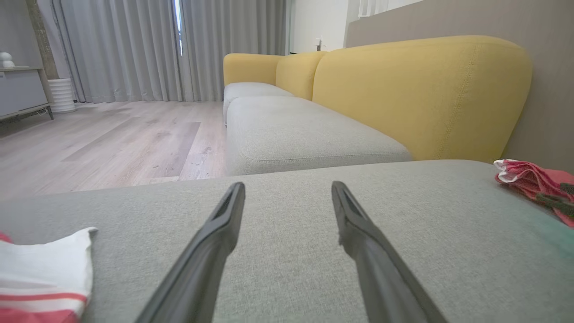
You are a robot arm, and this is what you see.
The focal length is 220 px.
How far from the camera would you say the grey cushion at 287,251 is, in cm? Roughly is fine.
Approximately 21cm
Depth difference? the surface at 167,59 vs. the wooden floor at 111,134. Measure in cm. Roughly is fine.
Approximately 126cm
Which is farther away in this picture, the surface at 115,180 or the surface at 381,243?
The surface at 115,180
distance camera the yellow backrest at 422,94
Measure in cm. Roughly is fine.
Approximately 69cm
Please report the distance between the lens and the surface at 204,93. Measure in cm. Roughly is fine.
Approximately 328cm
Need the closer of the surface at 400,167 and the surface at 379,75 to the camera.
The surface at 400,167
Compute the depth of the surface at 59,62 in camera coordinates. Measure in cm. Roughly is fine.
Approximately 257cm
